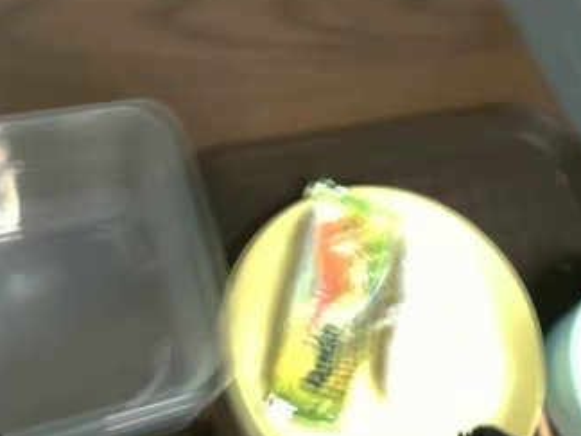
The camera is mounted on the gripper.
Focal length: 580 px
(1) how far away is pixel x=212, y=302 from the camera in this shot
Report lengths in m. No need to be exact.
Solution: Roughly 0.33 metres
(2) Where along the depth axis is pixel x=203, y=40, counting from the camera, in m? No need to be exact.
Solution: Roughly 0.40 metres
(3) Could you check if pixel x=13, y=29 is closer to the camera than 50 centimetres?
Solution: Yes
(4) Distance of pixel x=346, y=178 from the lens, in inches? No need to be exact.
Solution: Roughly 15 inches
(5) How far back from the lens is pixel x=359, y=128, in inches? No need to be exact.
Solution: Roughly 16 inches
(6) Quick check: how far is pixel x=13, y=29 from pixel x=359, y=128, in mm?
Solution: Roughly 236 millimetres
